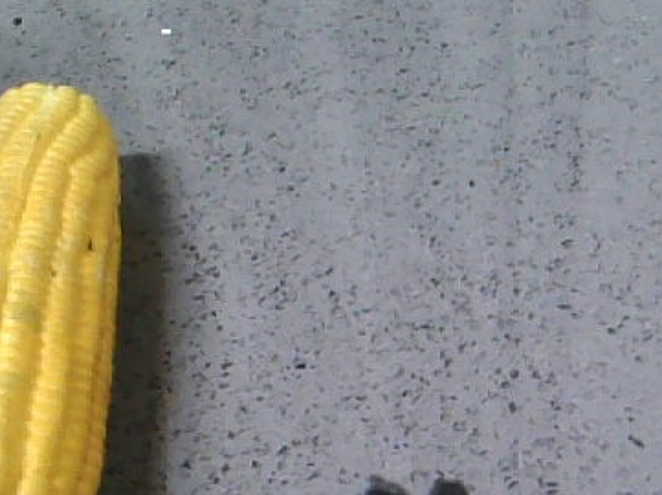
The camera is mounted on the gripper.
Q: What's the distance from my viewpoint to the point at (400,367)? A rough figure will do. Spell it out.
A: twenty-four centimetres
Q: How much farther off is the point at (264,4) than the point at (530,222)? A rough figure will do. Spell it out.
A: eleven centimetres
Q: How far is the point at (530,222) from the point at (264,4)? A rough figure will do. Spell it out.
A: seventeen centimetres
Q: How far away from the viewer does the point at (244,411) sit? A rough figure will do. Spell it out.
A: twenty-four centimetres
